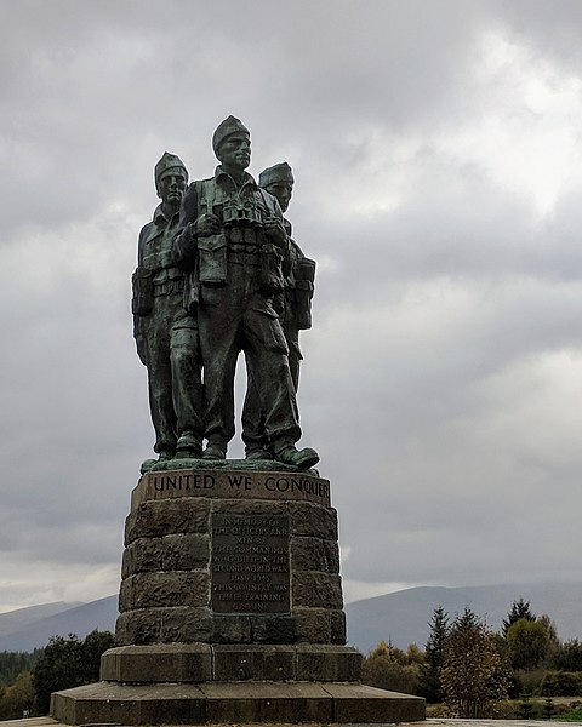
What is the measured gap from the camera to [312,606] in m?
9.99

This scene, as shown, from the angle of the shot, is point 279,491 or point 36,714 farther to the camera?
point 36,714

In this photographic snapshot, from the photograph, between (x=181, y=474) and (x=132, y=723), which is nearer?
(x=132, y=723)

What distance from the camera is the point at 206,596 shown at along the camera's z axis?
972cm

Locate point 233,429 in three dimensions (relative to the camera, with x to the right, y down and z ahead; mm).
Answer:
(-624, 716, 11211)

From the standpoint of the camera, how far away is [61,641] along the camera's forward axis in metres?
39.2

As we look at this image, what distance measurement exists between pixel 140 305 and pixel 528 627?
42.7 m

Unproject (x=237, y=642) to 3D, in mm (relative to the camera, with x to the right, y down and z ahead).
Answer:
(-498, 2579, 9547)

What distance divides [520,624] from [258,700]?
44562mm

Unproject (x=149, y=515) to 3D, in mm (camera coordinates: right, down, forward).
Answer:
(-1371, 1477, 10039)

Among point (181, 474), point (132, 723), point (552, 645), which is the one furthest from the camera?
point (552, 645)

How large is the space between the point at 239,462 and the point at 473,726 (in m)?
3.37

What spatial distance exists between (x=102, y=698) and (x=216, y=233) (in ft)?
15.9

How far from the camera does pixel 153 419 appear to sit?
11.8 meters

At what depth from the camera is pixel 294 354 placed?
11.9 metres

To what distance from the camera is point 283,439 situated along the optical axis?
1091cm

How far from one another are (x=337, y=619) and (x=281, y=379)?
2.57 m

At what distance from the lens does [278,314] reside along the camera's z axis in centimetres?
1139

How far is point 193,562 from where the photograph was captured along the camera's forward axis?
982cm

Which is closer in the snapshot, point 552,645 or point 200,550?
point 200,550

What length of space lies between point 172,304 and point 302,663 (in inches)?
167

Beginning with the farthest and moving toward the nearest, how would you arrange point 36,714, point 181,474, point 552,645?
point 552,645
point 36,714
point 181,474

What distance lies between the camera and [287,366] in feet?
36.6
